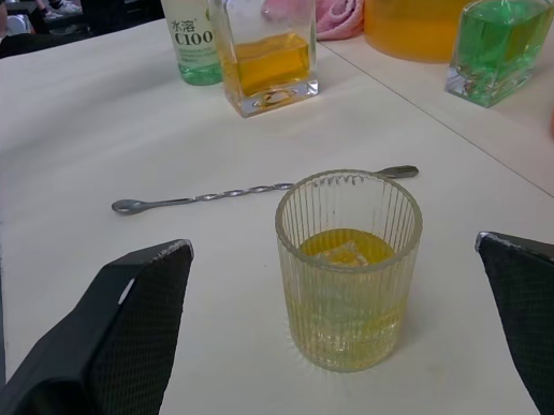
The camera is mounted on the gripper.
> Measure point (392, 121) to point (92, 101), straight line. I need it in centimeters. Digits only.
33.2
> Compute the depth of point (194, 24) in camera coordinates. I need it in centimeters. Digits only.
44.8
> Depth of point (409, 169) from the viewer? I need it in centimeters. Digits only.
35.4
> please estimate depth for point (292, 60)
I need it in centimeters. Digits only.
42.3
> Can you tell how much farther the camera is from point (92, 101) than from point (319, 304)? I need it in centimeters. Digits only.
29.1
